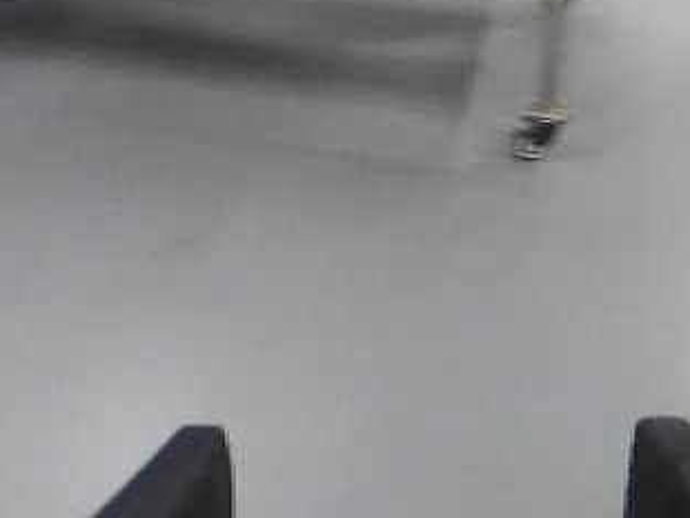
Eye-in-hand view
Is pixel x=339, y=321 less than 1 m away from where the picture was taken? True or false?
false
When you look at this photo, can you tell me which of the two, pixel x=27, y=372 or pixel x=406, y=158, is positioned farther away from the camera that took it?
pixel x=406, y=158
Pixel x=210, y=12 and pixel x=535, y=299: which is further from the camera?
pixel x=210, y=12
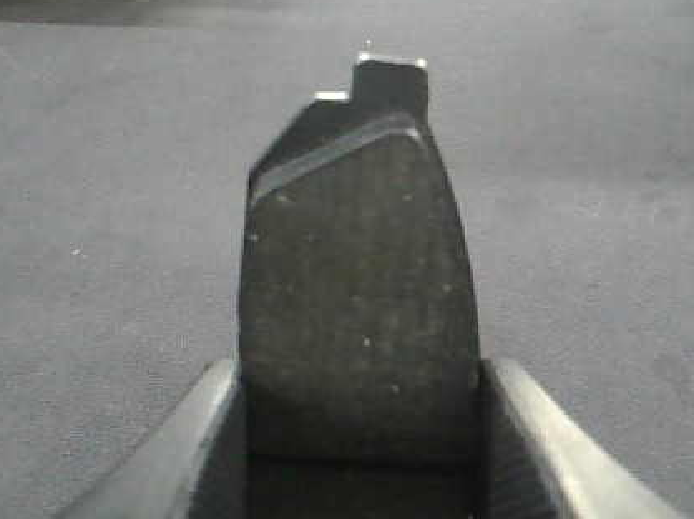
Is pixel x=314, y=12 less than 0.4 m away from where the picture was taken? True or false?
false
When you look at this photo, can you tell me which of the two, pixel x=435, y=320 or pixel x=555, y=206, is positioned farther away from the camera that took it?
pixel x=555, y=206
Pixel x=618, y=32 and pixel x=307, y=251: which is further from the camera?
pixel x=618, y=32
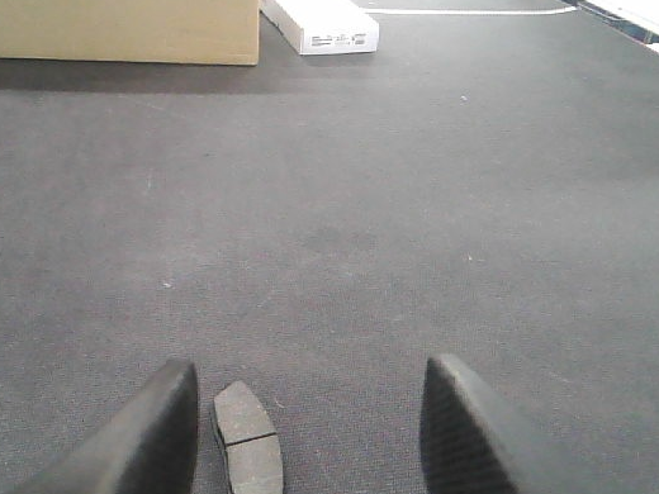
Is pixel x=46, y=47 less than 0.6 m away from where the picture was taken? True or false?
false
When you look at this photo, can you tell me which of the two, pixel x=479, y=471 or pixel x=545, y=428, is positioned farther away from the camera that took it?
pixel x=545, y=428
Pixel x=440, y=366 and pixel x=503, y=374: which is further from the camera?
pixel x=503, y=374
